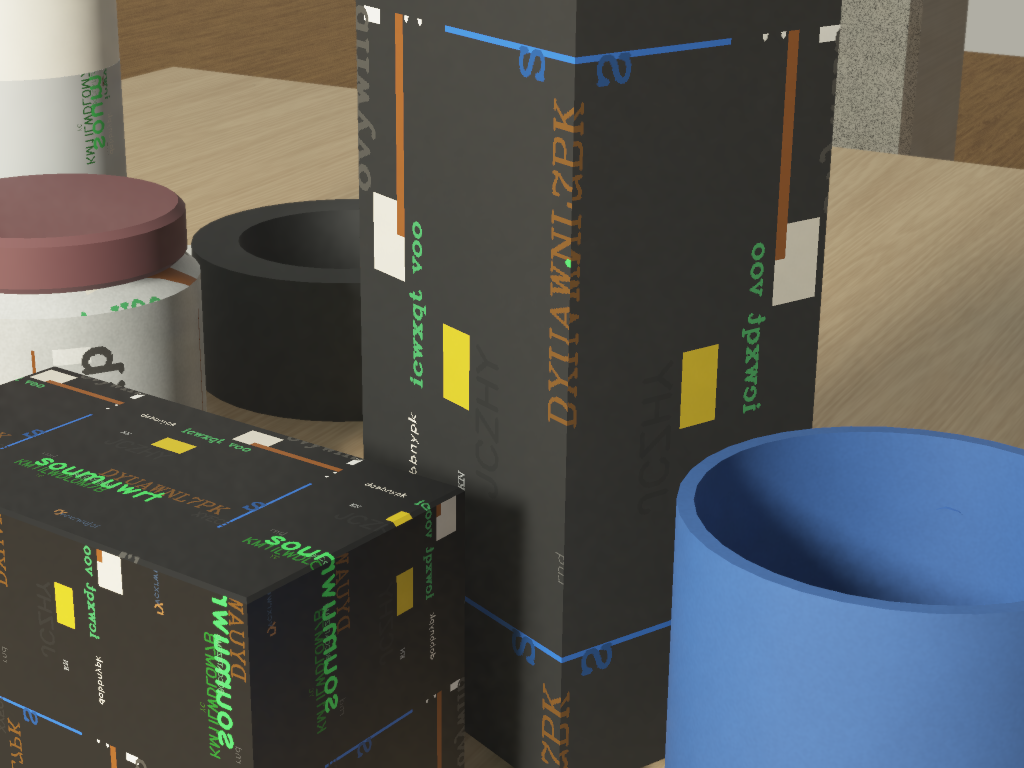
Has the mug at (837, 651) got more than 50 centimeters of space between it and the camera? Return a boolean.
false
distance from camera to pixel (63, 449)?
39.8 centimeters
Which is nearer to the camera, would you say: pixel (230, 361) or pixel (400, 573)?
pixel (400, 573)
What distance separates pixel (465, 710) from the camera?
44.0 centimeters
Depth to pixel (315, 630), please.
35.1 centimeters
